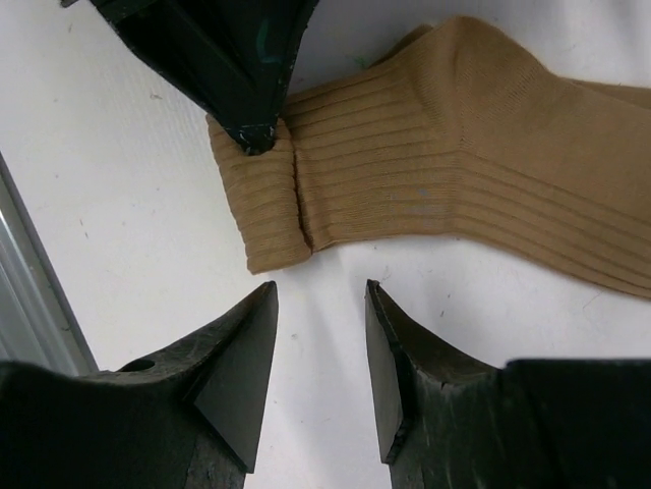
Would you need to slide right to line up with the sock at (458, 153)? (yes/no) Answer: Yes.
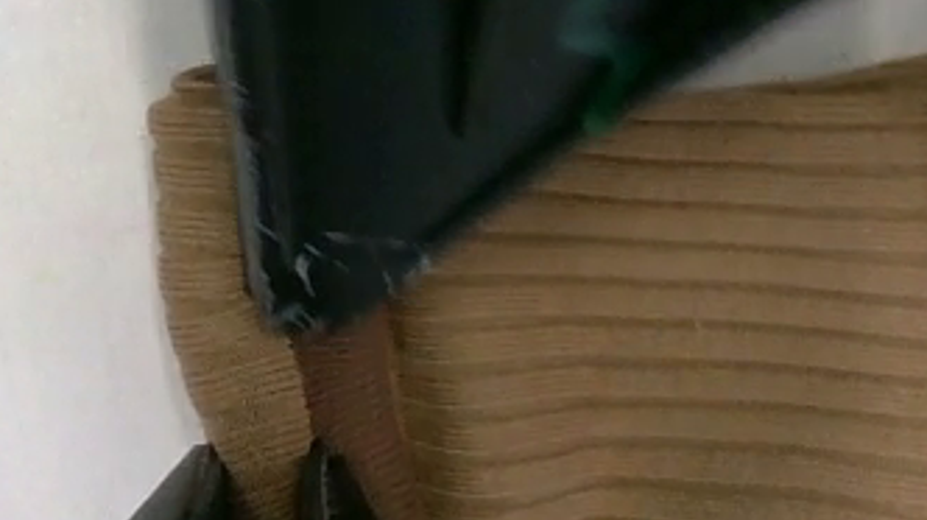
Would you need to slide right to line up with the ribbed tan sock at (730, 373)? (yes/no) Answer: Yes.
